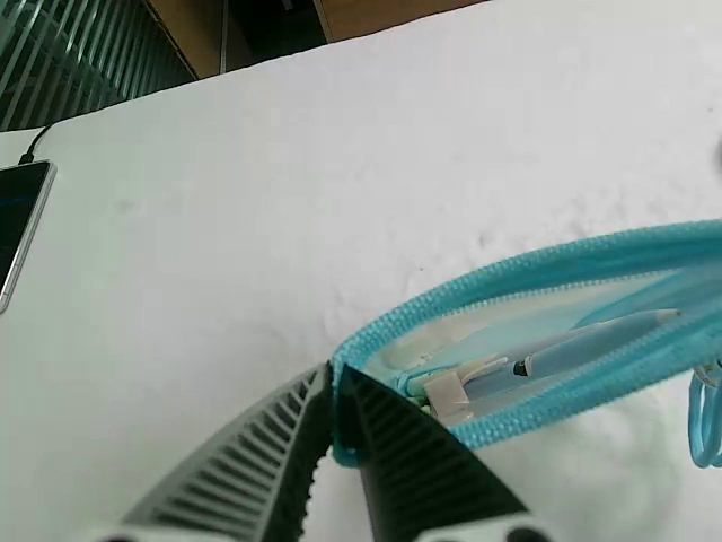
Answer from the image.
Estimate how far from the lens the phone at (17,220) is. Give it in metres. Roughly is fine. Number only. -> 0.41
For this image, is the white table at (226,225) less than 0.86m away from the camera? -> Yes
Pixel (167,492): less than 0.048m from camera? -> No
Which is the closer of the two, pixel (301,404) or pixel (47,522)? -> pixel (301,404)
